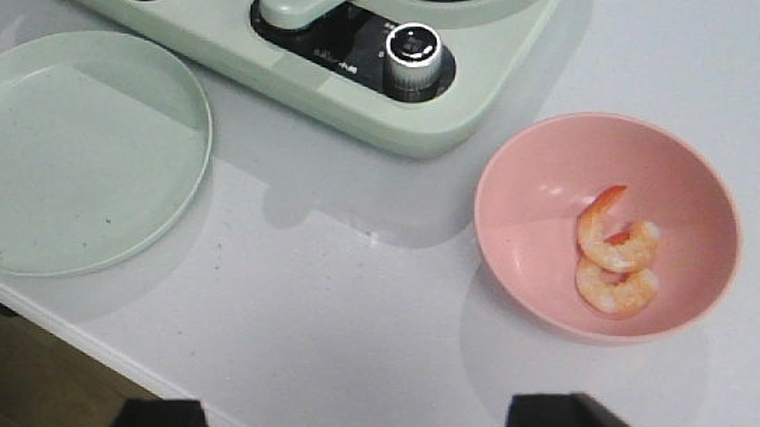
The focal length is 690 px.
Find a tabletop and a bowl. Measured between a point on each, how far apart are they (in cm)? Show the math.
Tabletop: at (360, 350), depth: about 39.6 cm
Bowl: at (529, 207), depth: about 40.7 cm
Offset across the image: about 13.0 cm
Depth offset = 40.7 - 39.6 = 1.1 cm
Straight-line distance = sqrt(offset across the image^2 + depth offset^2) = sqrt(13.0^2 + 1.1^2) = 13.0 cm
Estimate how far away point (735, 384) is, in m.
0.380
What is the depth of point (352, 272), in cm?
41.7
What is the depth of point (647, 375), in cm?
38.4
